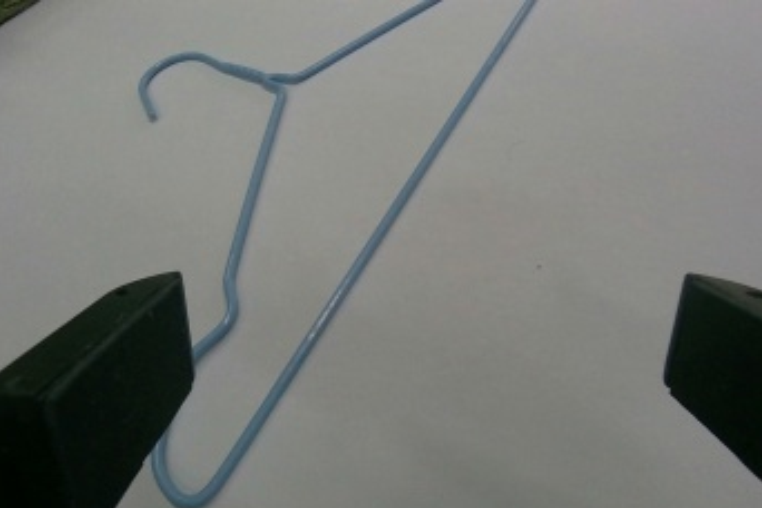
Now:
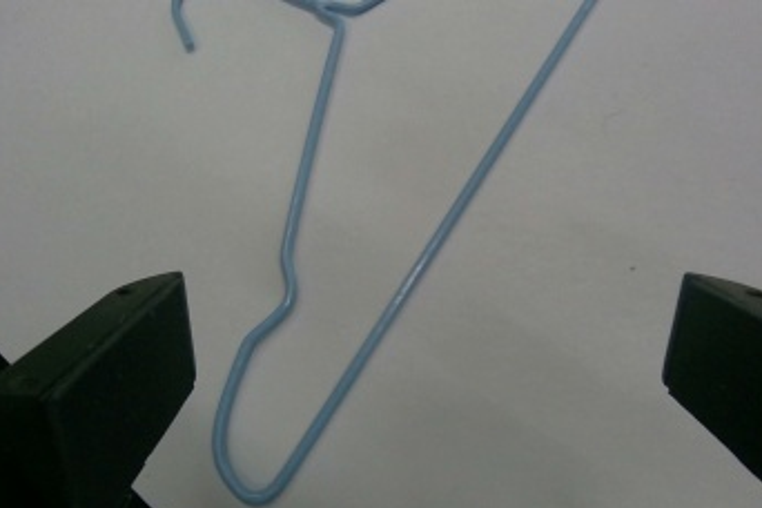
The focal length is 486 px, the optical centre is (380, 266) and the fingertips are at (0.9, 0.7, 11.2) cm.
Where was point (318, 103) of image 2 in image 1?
[262, 153]
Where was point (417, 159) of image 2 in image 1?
[347, 191]
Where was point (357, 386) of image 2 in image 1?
[290, 391]
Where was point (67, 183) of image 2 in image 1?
[35, 236]
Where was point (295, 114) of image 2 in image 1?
[241, 164]
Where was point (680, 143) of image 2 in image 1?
[576, 162]
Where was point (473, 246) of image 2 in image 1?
[397, 258]
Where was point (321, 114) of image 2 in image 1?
[264, 162]
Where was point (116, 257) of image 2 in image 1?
[73, 295]
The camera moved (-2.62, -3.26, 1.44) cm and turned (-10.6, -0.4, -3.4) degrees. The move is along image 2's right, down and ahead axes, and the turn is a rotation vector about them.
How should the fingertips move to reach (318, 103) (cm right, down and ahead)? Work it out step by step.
Same point in image 1: (262, 153)
Lens distortion: small
With the camera's turn undone = (262, 153) rotated by (10.6, 0.4, 3.4) degrees = (268, 46)
Disparity in y = 46 - 103 = -57 px
Pixels from centre = 46 - 266 = -220 px
Depth = (focal length × move down - pixels from centre × move ahead) / disparity = (486 × (-3.26) - (-220) × 1.44) / (-57) = (-1584.36 - (-316.8)) / (-57) = -1267.56 / (-57) = 22.2 cm
Right of the camera = (x - centre x) × depth / focal length = (318 - 380) × 22.2 / 486 = -2.8 cm
Down from the camera = (y - centre y) × depth / focal length = (103 - 266) × 22.2 / 486 = -7.4 cm
From the fingertips = (right, down, depth) - fingertips = (-2.8, -7.4, 22.2) - (0.9, 0.7, 11.2) = (-3.7, -8.1, 11.0) cm
Between the fingers? no
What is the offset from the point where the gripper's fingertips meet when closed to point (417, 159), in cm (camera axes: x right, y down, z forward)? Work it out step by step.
Same point in image 1: (347, 191)
Lens distortion: small
With the camera's turn undone = (347, 191) rotated by (10.6, 0.4, 3.4) degrees = (356, 93)
Disparity in y = 93 - 159 = -66 px
Pixels from centre = 93 - 266 = -173 px
Depth = (focal length × move down - pixels from centre × move ahead) / disparity = (486 × (-3.26) - (-173) × 1.44) / (-66) = (-1584.36 - (-249.12)) / (-66) = -1335.24 / (-66) = 20.2 cm
Right of the camera = (x - centre x) × depth / focal length = (417 - 380) × 20.2 / 486 = 1.5 cm
Down from the camera = (y - centre y) × depth / focal length = (159 - 266) × 20.2 / 486 = -4.4 cm
From the fingertips = (right, down, depth) - fingertips = (1.5, -4.4, 20.2) - (0.9, 0.7, 11.2) = (0.6, -5.1, 9.0) cm
Between the fingers? no
